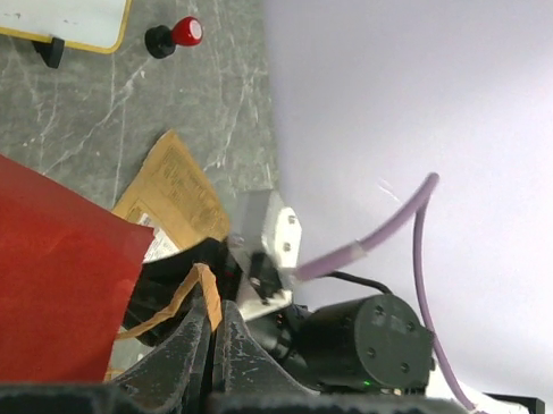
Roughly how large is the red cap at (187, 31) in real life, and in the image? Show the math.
True span ≈ 4.0 cm
Opposite edges: (172, 31), (202, 31)
Span in pixels = 202 - 172 = 30 px
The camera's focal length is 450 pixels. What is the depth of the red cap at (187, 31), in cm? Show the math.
Depth = focal length × true span / span in pixels = 450 × 4.0 / 30 = 60.0 cm
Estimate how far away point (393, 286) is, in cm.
87.8
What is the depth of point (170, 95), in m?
0.649
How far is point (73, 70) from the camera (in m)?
0.517
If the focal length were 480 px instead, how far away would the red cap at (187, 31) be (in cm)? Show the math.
Depth = focal length × true span / span in pixels = 480 × 4.0 / 30 = 64.0 cm
